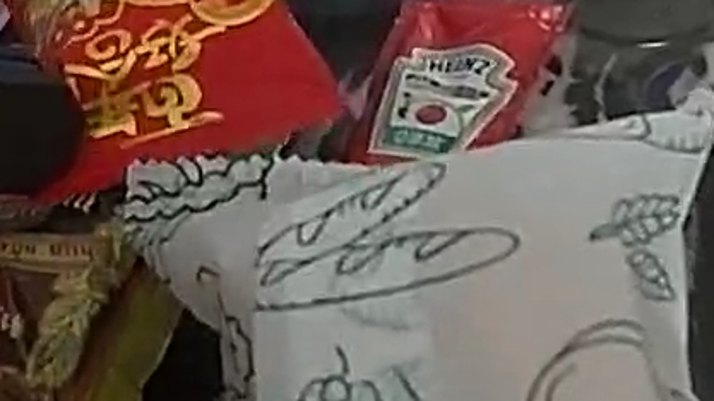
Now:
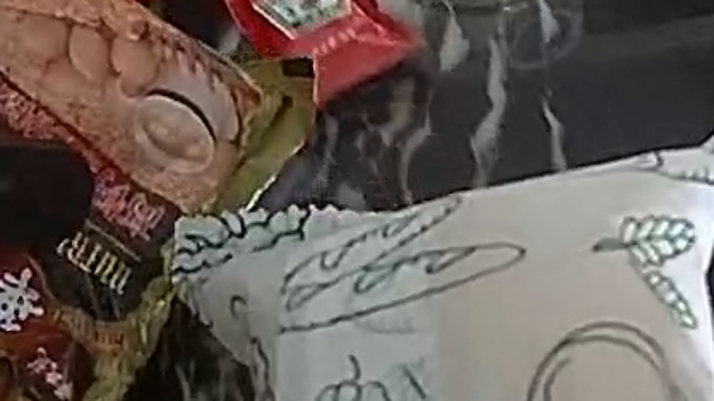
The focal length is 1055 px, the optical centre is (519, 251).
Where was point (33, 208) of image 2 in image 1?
moved
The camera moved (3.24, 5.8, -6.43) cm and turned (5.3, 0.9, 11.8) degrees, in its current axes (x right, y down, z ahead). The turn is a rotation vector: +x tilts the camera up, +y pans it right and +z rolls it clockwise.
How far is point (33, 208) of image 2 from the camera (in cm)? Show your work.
Same point in image 1: it moved, so can't triangulate
Depth ≈ 15.4 cm
